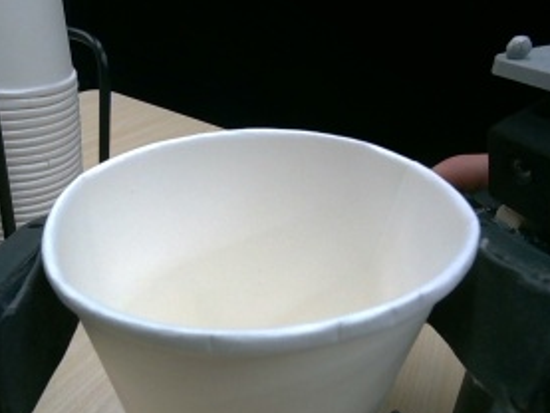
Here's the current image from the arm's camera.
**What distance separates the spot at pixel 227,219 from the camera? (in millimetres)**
107 millimetres

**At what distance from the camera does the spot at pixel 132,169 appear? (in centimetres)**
9 centimetres

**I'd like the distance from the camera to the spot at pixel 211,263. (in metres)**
0.11 metres

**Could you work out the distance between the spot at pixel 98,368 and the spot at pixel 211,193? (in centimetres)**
14 centimetres

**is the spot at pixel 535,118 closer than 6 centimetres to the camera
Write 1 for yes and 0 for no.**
0

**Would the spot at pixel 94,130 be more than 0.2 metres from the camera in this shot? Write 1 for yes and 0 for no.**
1

